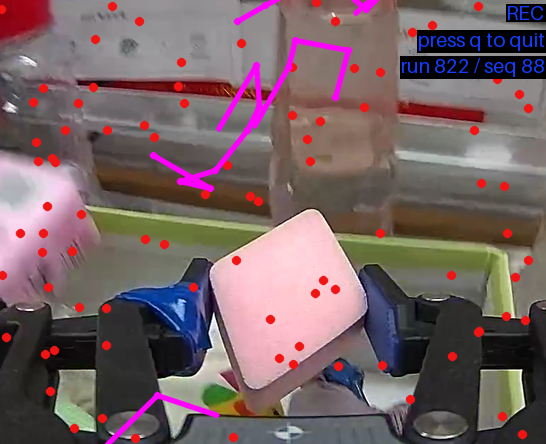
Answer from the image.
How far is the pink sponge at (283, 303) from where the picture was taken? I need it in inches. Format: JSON {"result_in": 4.8}
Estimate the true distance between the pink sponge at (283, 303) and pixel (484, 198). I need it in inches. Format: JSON {"result_in": 7.0}
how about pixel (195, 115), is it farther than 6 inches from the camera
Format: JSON {"result": true}
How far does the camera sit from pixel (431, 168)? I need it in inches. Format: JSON {"result_in": 10.1}
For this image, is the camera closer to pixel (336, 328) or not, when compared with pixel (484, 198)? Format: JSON {"result": true}
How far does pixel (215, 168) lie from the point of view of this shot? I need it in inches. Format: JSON {"result_in": 12.0}
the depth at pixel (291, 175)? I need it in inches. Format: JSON {"result_in": 9.1}
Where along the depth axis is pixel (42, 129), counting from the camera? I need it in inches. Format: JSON {"result_in": 10.3}
